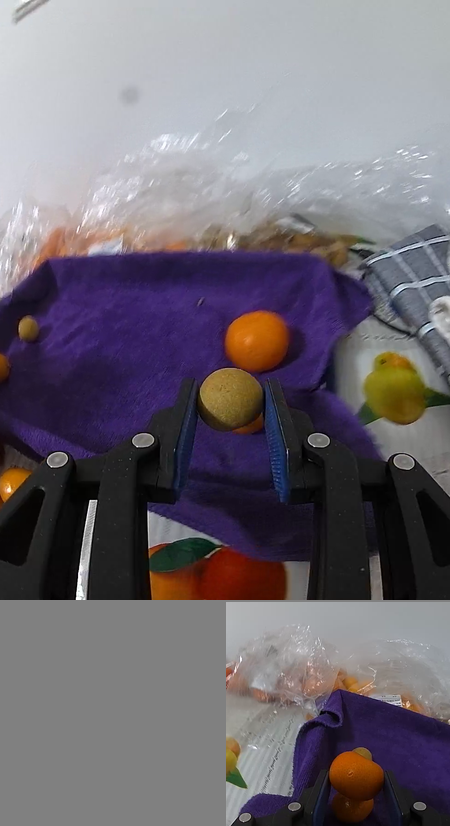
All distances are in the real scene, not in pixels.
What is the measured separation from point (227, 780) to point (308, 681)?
0.168 metres

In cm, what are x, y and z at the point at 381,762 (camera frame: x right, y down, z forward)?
(5.2, 5.8, 19.2)

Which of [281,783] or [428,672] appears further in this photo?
[428,672]

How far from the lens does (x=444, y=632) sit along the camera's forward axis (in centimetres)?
28.3

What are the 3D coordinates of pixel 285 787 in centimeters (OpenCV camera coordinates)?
(-5.2, 6.9, 14.6)

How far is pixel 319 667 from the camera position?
253 millimetres

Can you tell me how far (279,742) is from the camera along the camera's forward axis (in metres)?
0.192

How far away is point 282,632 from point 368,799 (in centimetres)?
26.5

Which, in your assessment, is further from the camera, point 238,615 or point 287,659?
point 238,615

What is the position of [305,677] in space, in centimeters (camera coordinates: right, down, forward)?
(-4.8, -5.3, 24.1)

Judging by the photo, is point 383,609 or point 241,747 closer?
point 241,747

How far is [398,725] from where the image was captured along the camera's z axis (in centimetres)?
25.1

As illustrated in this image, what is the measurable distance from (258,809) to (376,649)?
0.307 metres

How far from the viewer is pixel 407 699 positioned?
0.901ft

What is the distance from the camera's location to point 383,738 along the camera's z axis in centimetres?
23.1

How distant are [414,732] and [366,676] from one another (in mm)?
122

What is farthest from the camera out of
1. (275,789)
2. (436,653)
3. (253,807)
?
(436,653)

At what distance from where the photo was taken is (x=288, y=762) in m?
0.171

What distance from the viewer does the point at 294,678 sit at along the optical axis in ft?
0.770

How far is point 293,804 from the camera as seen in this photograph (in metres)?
0.074

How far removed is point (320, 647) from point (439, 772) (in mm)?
267

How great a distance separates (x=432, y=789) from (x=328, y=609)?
0.361 metres

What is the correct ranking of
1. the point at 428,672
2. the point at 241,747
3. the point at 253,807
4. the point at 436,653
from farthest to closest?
the point at 428,672
the point at 436,653
the point at 241,747
the point at 253,807
